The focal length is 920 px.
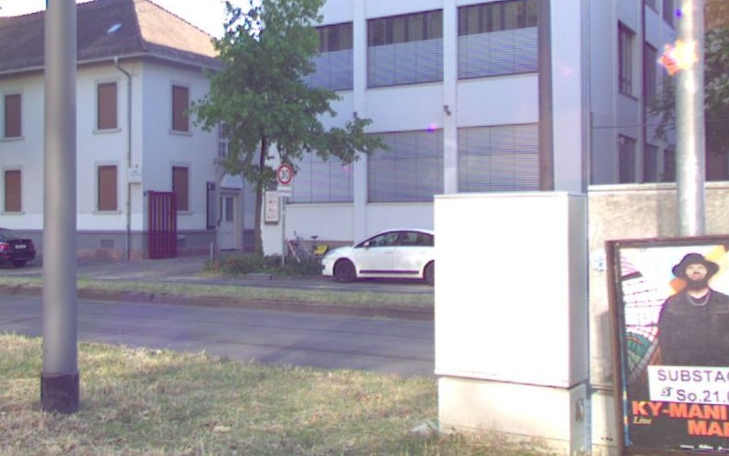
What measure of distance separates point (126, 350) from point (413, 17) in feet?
73.4

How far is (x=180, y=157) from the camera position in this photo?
3729 centimetres

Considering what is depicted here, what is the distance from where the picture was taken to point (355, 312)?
1545cm

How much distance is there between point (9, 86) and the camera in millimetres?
38629

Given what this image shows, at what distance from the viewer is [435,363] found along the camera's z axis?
10.4 meters

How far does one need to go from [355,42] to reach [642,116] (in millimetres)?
10967

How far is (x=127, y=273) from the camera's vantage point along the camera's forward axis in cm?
3025

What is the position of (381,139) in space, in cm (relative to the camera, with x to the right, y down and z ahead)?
(44, -257, 2767)

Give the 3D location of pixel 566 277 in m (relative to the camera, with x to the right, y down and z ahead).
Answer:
(1.10, 0.27, 5.33)

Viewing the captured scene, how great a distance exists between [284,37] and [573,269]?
22.8m

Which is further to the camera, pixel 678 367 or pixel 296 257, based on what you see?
pixel 296 257

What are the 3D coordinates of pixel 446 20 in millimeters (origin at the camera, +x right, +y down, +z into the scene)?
(2492, -6294, 29279)

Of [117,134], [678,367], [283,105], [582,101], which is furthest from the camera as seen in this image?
[117,134]

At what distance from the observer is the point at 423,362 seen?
34.2 feet

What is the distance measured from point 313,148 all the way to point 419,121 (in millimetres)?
4981

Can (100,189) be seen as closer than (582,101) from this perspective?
No

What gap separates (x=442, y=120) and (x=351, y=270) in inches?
274

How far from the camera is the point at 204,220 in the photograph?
3875cm

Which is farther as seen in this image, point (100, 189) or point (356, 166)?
point (100, 189)

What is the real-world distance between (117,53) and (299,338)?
25.6 m

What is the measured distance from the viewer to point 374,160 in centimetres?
3069

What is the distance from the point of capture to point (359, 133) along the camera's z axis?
27539 mm

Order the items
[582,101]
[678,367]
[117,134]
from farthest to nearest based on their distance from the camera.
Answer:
[117,134]
[582,101]
[678,367]
